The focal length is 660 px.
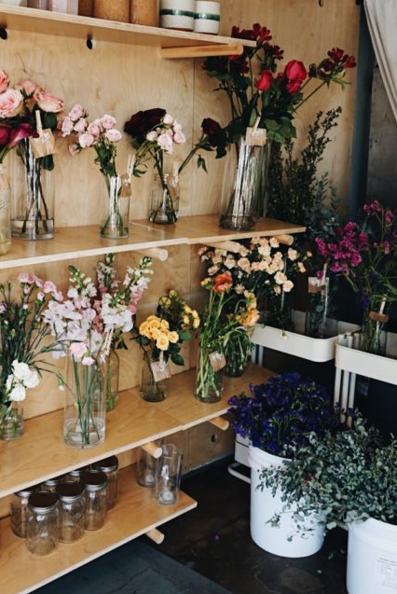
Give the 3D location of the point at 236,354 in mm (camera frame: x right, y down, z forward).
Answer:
(154, 236, 2776)

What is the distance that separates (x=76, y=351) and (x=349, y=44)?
223 centimetres

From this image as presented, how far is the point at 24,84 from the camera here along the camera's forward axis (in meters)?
1.93

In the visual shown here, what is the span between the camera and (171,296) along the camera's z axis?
97.8 inches

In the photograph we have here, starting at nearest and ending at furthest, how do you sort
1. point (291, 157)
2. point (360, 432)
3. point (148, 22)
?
point (148, 22) → point (360, 432) → point (291, 157)

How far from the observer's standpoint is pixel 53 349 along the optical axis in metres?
2.09

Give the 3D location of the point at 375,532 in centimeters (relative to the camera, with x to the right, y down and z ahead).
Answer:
(56, 75, 220)

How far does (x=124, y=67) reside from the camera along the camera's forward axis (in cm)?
229

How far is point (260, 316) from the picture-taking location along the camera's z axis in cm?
283

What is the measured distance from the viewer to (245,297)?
2555 millimetres

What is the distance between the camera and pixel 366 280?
2541 mm

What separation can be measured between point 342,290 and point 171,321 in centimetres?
125

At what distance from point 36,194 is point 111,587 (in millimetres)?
1362

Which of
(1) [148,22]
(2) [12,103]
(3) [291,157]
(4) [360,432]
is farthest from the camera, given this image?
(3) [291,157]

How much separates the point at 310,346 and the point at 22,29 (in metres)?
1.58

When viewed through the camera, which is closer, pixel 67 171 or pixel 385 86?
pixel 67 171

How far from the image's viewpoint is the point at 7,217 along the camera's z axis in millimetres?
1817

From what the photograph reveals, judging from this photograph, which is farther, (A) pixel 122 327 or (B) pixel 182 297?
(B) pixel 182 297

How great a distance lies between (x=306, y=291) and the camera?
3.08m

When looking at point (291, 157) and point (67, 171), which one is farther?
point (291, 157)

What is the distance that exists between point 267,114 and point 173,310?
2.60 feet

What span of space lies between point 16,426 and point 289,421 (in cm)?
98

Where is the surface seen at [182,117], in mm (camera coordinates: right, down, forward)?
(-63, -700, 2549)
